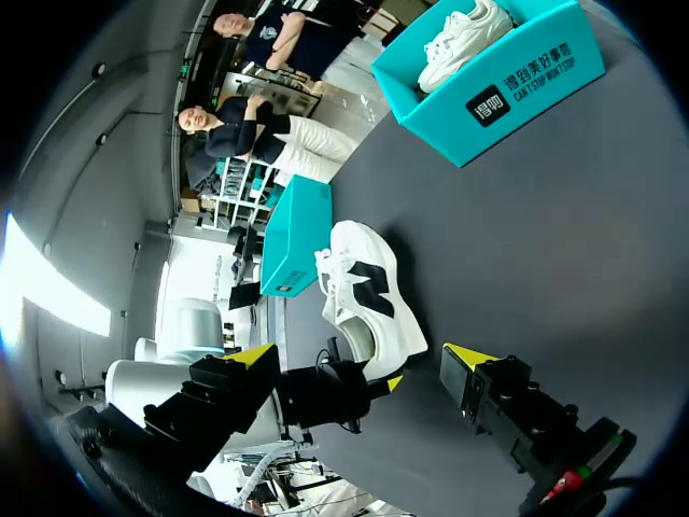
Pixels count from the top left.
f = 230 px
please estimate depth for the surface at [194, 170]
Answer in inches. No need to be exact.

approx. 103 in

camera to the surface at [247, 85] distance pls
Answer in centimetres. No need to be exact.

approx. 341 cm

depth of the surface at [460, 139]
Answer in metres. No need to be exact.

approx. 0.27 m

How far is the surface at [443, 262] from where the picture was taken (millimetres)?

approx. 343 mm

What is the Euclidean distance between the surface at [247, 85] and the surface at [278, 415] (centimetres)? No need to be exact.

approx. 586 cm

